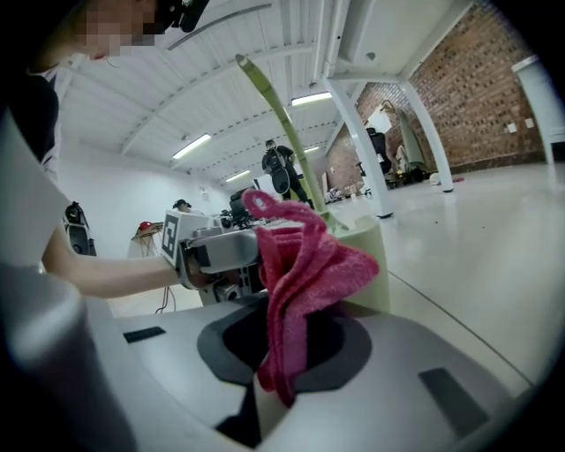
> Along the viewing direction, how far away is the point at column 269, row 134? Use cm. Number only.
406.1
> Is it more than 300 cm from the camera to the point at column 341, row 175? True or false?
True
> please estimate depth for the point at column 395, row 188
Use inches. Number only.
78.9
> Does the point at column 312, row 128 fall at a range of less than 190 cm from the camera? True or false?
False
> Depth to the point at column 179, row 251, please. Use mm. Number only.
125
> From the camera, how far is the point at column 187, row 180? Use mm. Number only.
4024
